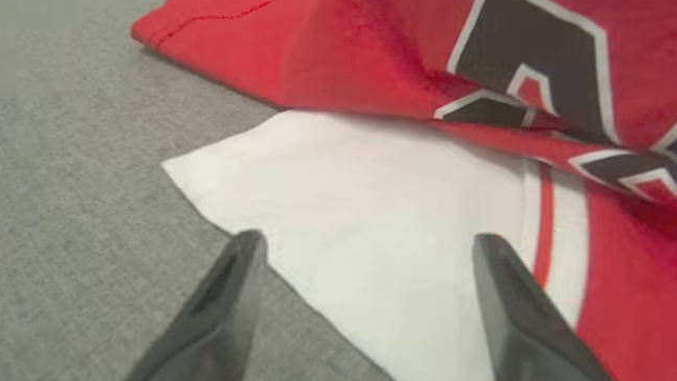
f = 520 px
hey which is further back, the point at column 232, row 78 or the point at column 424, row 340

The point at column 232, row 78, by depth.

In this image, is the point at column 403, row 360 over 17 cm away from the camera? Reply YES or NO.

NO

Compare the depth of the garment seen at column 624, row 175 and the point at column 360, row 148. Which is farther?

I'd go with the point at column 360, row 148.

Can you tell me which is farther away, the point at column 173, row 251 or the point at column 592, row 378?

The farther one is the point at column 173, row 251.

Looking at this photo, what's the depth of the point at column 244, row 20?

Roughly 24.1 cm from the viewpoint.

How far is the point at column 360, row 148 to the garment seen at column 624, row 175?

That's roughly 8.5 cm.

